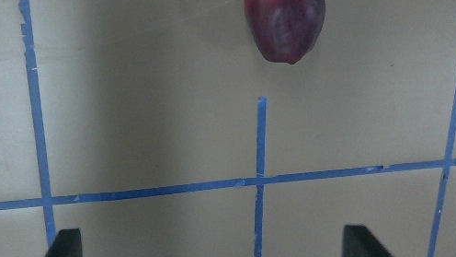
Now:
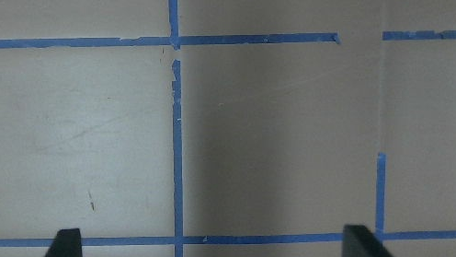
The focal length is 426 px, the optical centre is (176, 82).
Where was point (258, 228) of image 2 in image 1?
[134, 182]
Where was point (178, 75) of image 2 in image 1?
[28, 15]
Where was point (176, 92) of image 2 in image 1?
[27, 37]
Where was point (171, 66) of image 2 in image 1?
[17, 5]
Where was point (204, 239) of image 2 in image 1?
[76, 198]
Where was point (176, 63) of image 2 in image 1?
[24, 1]
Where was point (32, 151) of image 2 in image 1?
out of view
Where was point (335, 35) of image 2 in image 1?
out of view
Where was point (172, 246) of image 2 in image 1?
[40, 208]
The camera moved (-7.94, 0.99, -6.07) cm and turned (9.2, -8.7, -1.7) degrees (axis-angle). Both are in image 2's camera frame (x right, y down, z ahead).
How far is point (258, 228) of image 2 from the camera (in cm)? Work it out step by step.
In image 1: (134, 182)
Lens distortion: small
With the camera's turn undone = (134, 182) rotated by (-9.2, 8.7, 1.7) degrees = (194, 257)
Shift in x = 194 - 258 = -64 px
Pixels from centre = 194 - 176 = 18 px
Depth = (focal length * move right - pixels from centre * move ahead) / shift = (426 * (-7.94) - 18 * (-6.07)) / (-64) = (-3382.44 - (-109.26)) / (-64) = -3273.18 / (-64) = 51.1 cm
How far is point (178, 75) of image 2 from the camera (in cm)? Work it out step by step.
In image 1: (28, 15)
Lens distortion: small
With the camera's turn undone = (28, 15) rotated by (-9.2, 8.7, 1.7) degrees = (100, 82)
Shift in x = 100 - 178 = -78 px
Pixels from centre = 100 - 176 = -76 px
Depth = (focal length * move right - pixels from centre * move ahead) / shift = (426 * (-7.94) - (-76) * (-6.07)) / (-78) = (-3382.44 - 461.32) / (-78) = -3843.76 / (-78) = 49.3 cm
